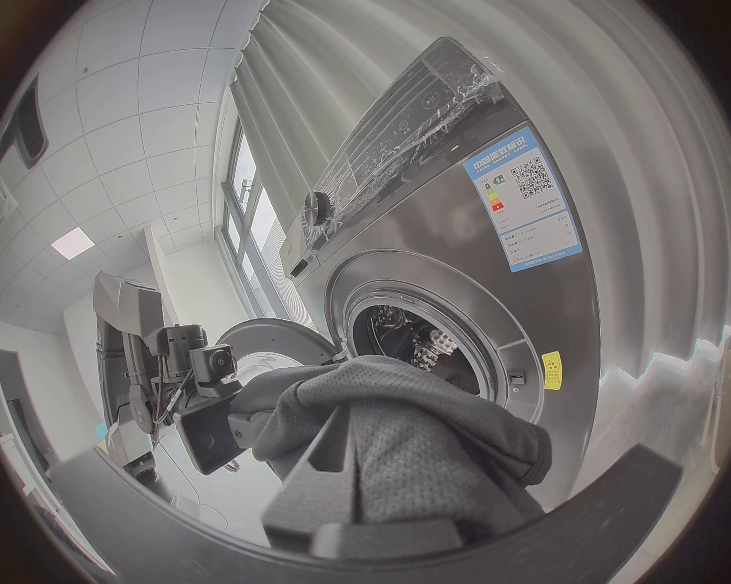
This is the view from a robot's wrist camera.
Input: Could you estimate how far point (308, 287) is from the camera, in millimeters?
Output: Approximately 476mm.
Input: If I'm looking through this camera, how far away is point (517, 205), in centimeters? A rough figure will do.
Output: Approximately 13cm.
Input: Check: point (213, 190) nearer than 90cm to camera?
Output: No.
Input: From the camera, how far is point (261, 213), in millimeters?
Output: Approximately 2089mm.
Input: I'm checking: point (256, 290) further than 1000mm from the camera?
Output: Yes.
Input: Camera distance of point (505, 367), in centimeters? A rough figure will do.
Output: Approximately 20cm.
